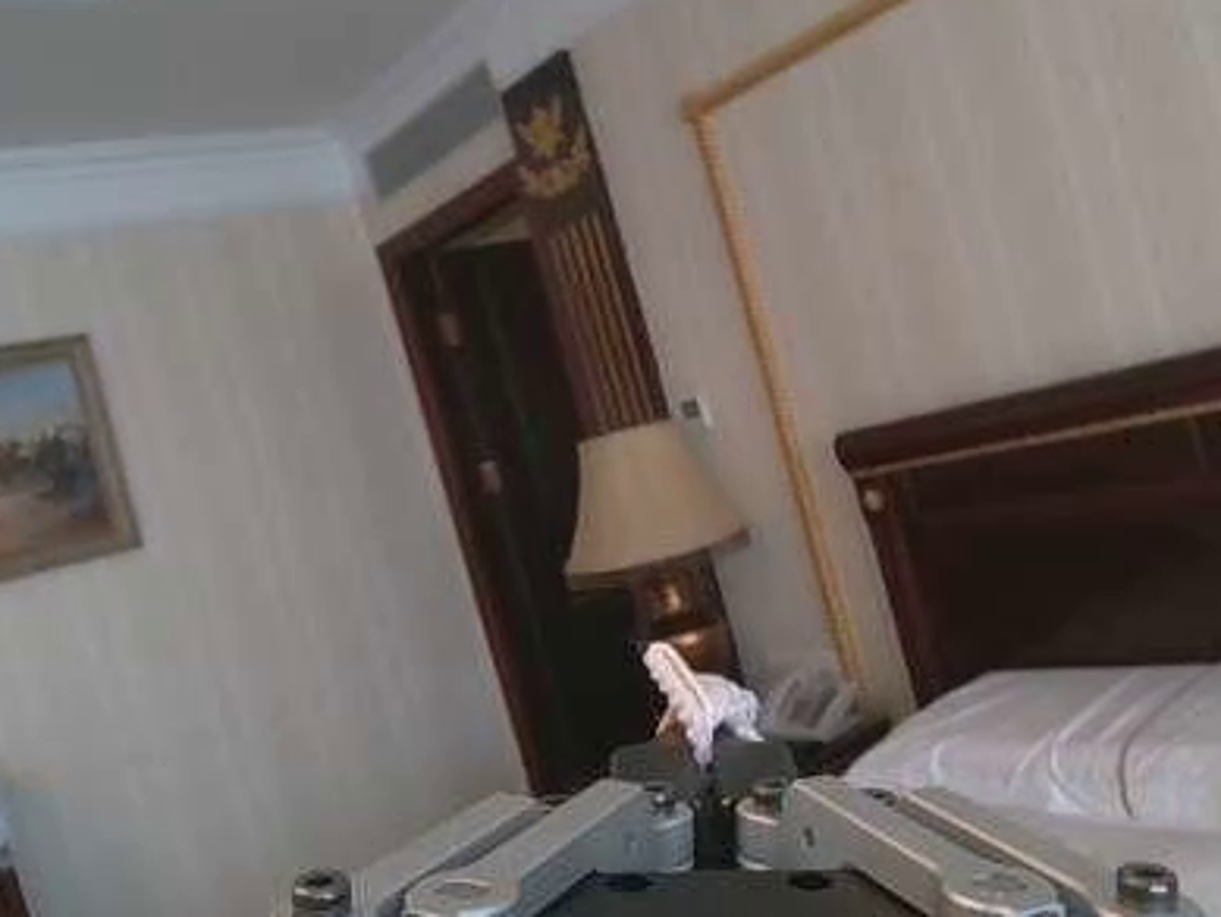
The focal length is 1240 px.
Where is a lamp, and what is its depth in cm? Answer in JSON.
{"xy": [657, 507], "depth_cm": 271.7}
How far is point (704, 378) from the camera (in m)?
2.946
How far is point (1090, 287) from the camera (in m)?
2.150
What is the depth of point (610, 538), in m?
2.747
